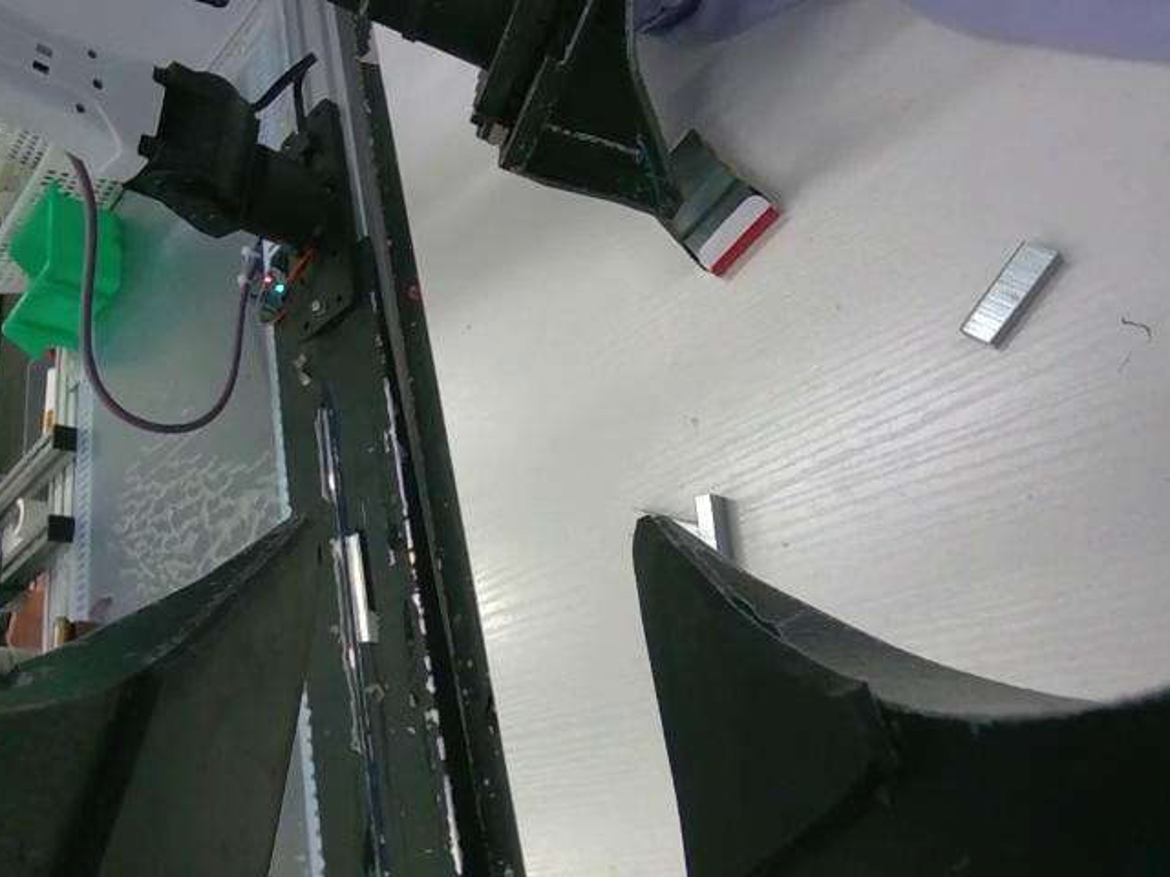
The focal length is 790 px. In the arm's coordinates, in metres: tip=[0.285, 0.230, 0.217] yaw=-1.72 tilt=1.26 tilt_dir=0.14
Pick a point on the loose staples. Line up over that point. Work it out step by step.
Loose staples: pixel (1013, 295)
Spot straight below the gripper: (843, 593)
Gap right in the image ~ 0.072 m
Gap up in the image ~ 0.100 m
Image right, in the arm's axes = (cos(yaw), sin(yaw)) = (cos(-1.72), sin(-1.72)) = (-0.149, -0.989)
Image up, in the arm's axes = (-sin(yaw), cos(yaw)) = (0.989, -0.149)
Move = gap right * image right + gap up * image up = 0.072 * (-0.149, -0.989) + 0.100 * (0.989, -0.149) = (0.088, -0.086) m
Target = tip + move = (0.285, 0.230) + (0.088, -0.086) = (0.373, 0.144) m
Length of the move = sqrt(0.088**2 + (-0.086)**2) = 0.123 m
Lined up before moving (within 0.02 m)? 0.123 >= 0.02, so no
